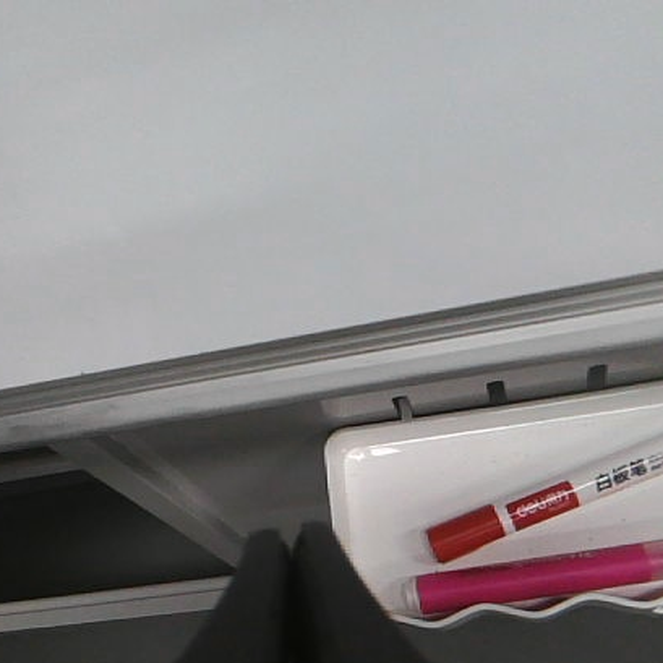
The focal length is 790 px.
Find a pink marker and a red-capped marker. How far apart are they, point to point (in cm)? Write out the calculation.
Pink marker: at (573, 574), depth ≈ 32.1 cm
Red-capped marker: at (597, 483), depth ≈ 33.3 cm
Difference across the image ≈ 3.8 cm
Depth difference = 33.3 − 32.1 = 1.2 cm
Distance = √(difference across the image² + depth difference²) = √(3.8² + 1.2²) = 4.0 cm
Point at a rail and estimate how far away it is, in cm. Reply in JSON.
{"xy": [258, 373], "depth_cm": 22.8}
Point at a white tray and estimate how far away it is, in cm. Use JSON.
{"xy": [370, 488], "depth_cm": 35.8}
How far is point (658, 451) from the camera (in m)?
0.330
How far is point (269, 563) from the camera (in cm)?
10.0
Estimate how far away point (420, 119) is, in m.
0.190
